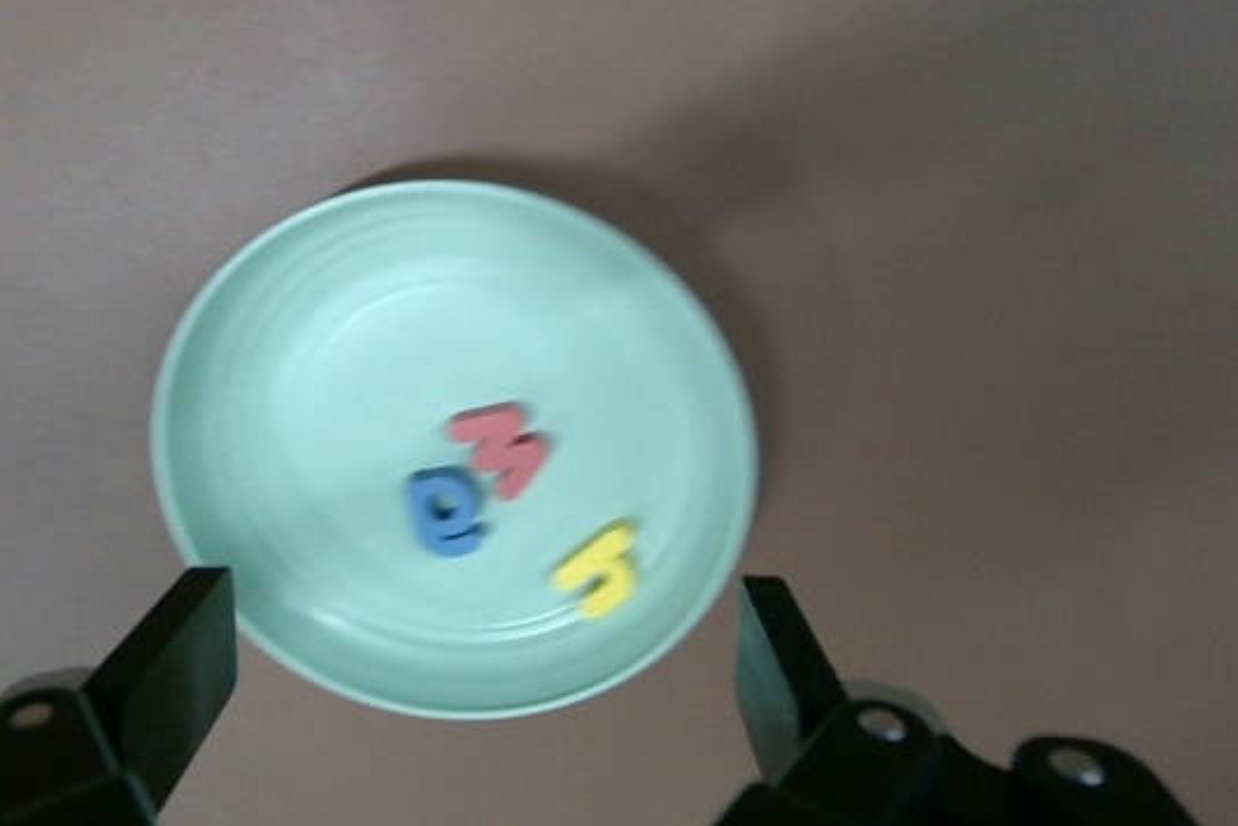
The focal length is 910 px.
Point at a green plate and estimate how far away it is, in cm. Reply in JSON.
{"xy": [401, 308], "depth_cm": 30.6}
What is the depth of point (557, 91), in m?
0.287
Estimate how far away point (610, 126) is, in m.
0.290
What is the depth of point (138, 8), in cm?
28.5
